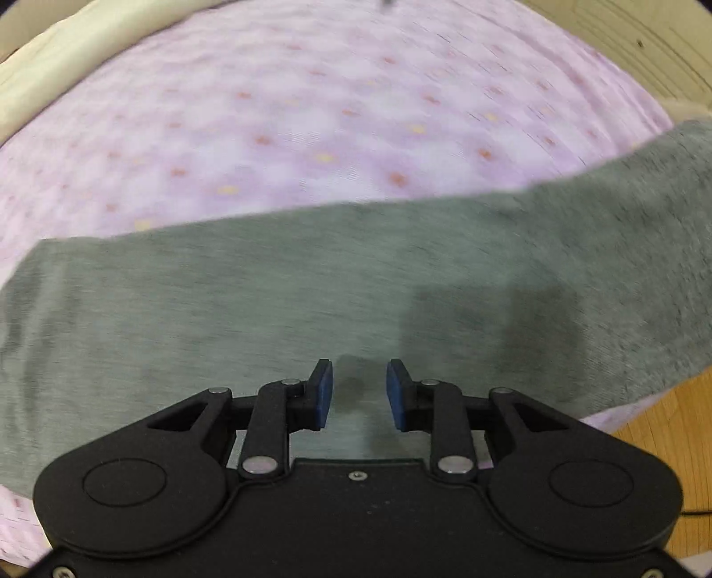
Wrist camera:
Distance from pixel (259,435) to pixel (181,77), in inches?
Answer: Looks like 19.5 in.
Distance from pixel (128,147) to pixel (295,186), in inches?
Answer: Looks like 9.3 in.
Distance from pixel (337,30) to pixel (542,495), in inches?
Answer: Looks like 21.7 in.
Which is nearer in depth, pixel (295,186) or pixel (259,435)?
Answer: Pixel (259,435) is the nearer one.
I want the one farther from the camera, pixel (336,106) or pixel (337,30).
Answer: That's pixel (337,30).
